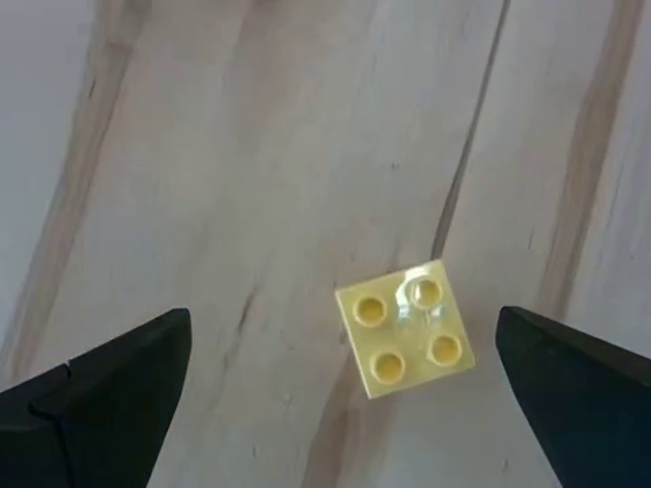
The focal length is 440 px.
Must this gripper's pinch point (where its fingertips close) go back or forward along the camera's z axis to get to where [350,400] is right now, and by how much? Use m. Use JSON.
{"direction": "forward", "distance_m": 0.029}

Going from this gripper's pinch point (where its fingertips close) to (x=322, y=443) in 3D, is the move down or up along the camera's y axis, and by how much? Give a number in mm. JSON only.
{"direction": "down", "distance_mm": 43}

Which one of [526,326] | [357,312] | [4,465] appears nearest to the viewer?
[4,465]

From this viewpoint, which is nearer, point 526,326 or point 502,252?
point 526,326

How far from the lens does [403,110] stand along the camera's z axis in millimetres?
148

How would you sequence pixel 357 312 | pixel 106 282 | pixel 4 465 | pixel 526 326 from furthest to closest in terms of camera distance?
1. pixel 106 282
2. pixel 357 312
3. pixel 526 326
4. pixel 4 465

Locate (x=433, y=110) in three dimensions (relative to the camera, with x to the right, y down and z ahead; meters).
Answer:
(0.036, -0.044, 0.148)

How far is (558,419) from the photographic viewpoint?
8.6 cm

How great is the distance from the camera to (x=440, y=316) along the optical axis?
125 millimetres

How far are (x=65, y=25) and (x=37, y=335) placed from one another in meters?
0.107

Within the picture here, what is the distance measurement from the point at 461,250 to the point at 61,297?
5.20 inches

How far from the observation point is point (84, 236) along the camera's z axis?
14.3 centimetres

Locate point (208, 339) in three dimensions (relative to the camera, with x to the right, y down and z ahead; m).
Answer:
(-0.038, 0.031, 0.140)

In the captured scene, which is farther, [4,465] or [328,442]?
[328,442]

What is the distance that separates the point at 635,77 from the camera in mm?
150

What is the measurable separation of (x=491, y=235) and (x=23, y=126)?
0.162 meters

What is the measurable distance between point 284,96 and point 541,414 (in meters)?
0.117

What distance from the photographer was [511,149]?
0.482 ft

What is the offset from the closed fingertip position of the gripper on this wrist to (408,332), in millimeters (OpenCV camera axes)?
(18, 5, 15)

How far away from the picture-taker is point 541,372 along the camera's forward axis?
3.57 inches

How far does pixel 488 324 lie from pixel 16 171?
0.541ft

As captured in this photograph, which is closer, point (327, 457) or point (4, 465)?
point (4, 465)

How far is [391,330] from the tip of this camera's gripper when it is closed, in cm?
2.0

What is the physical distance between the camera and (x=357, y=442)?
0.452 ft

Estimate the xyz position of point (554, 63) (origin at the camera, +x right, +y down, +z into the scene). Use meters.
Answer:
(0.076, -0.061, 0.150)

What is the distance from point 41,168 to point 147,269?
51 millimetres

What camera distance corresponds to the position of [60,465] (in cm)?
5.8
